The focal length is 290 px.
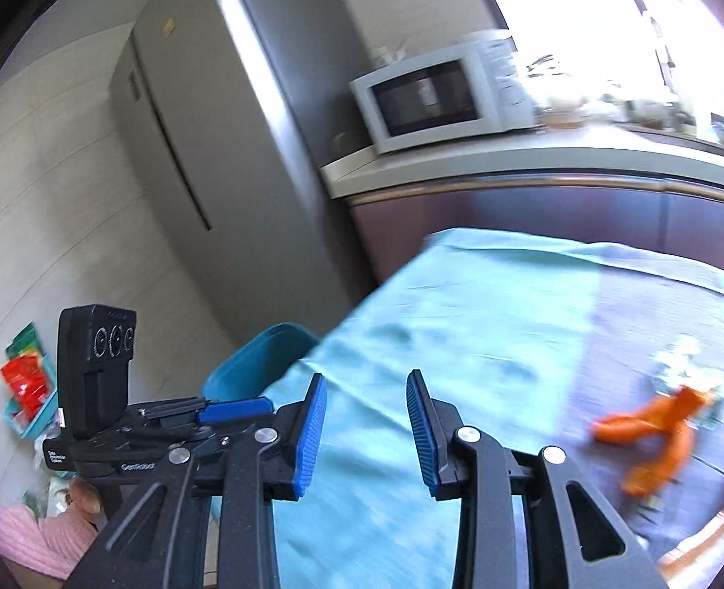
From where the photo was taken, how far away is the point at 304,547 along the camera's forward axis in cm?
13.0

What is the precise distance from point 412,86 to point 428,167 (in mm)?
288

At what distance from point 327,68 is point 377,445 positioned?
91.8cm

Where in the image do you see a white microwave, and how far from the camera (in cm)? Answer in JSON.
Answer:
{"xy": [434, 100], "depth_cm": 60.5}

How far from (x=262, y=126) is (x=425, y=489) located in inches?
27.10

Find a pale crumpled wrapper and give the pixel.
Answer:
(681,361)

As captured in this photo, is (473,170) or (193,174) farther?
(193,174)

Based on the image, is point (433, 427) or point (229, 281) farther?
point (229, 281)

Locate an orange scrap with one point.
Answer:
(648, 432)

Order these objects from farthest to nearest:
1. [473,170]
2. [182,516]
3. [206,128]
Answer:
[206,128]
[473,170]
[182,516]

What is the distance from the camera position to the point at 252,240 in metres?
0.822

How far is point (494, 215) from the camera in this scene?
52.8 centimetres

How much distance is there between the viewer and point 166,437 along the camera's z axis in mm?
123

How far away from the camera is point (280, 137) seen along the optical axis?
56.4 cm

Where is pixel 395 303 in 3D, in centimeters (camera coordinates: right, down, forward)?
(3.5, 1.0, 30.9)

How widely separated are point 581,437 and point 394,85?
813 mm

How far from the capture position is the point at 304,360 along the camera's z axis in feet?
0.933

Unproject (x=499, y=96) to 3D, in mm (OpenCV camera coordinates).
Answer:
(319, -472, 514)

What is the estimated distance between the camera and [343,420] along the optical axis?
0.684 ft

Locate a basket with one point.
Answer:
(40, 425)

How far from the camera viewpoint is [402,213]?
25.10 inches

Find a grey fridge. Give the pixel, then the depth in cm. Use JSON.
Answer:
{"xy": [211, 161], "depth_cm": 69.4}
